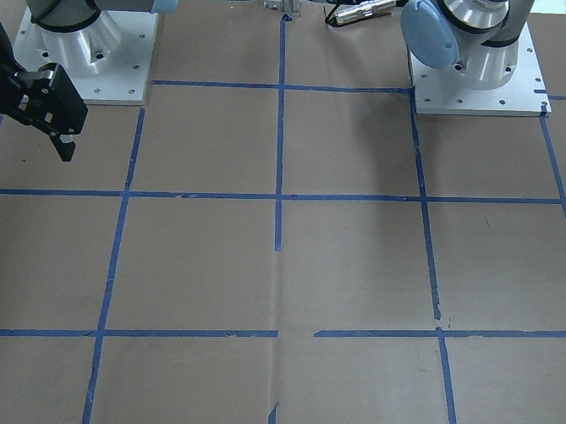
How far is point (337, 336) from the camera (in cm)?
85.3
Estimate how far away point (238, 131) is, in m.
1.032
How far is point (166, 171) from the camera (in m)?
0.988
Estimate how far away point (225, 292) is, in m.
0.880
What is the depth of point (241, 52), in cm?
113.6
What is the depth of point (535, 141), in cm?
105.4
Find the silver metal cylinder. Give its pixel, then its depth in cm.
(364, 9), 118.0 cm
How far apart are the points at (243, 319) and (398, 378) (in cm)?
23.8
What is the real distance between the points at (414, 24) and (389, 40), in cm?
25.7
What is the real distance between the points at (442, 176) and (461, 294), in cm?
21.9
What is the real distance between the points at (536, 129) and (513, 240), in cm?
25.4
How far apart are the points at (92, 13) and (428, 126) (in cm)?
61.0
